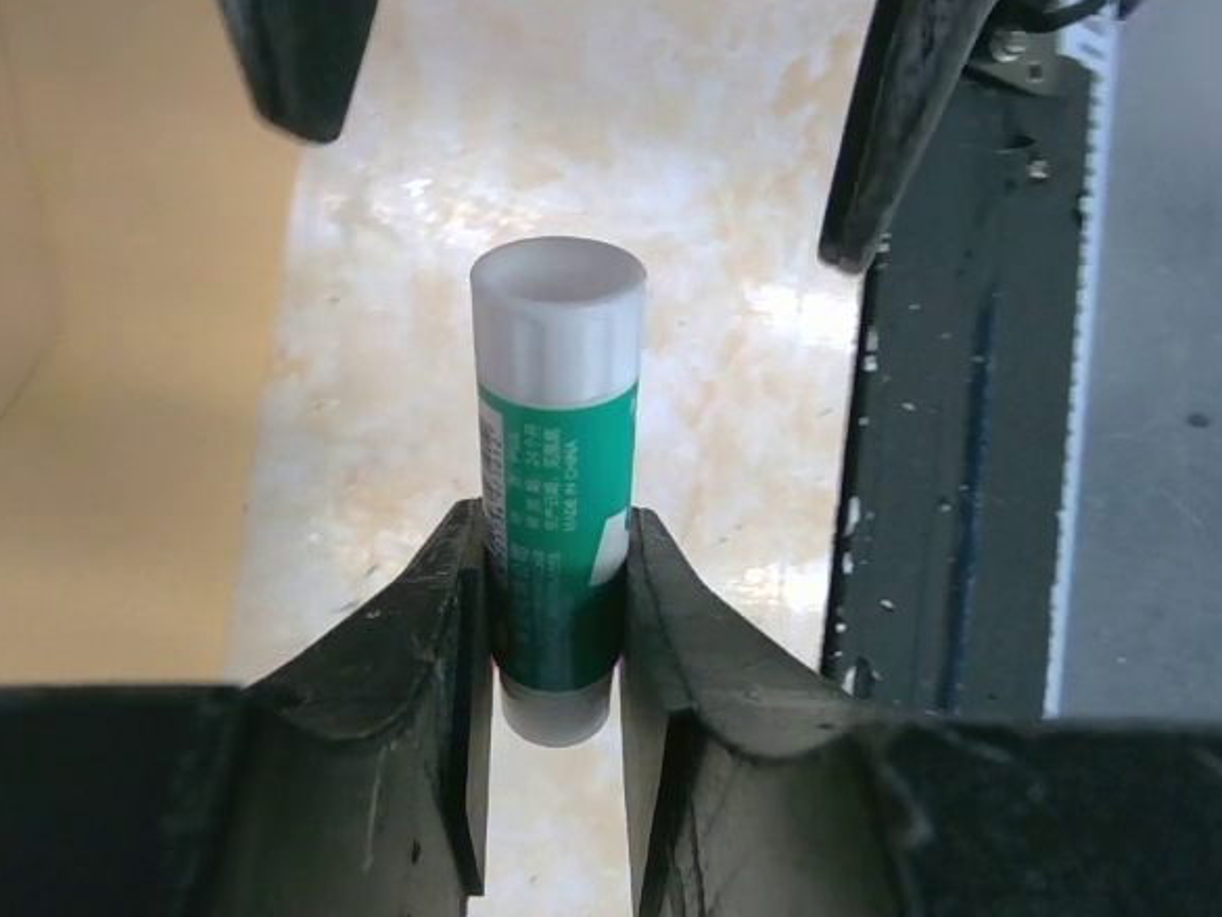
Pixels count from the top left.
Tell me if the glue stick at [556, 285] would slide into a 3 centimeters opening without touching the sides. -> Yep.
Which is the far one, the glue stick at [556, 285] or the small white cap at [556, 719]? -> The small white cap.
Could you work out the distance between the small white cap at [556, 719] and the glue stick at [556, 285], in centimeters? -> ~7 centimeters.
